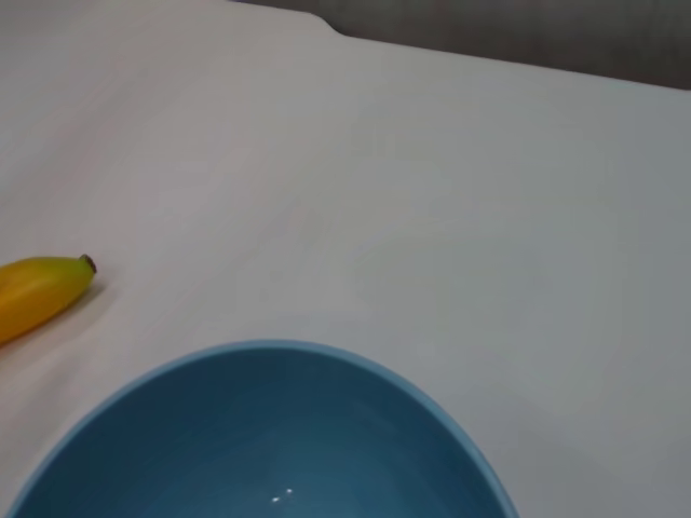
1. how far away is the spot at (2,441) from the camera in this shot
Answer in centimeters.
30.7 cm
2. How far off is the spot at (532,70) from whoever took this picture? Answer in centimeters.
44.5 cm
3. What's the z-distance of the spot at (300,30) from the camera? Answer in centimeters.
51.8 cm
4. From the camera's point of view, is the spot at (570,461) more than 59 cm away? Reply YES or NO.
NO
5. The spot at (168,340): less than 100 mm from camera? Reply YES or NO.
NO
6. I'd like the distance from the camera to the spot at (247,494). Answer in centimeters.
25.2 cm
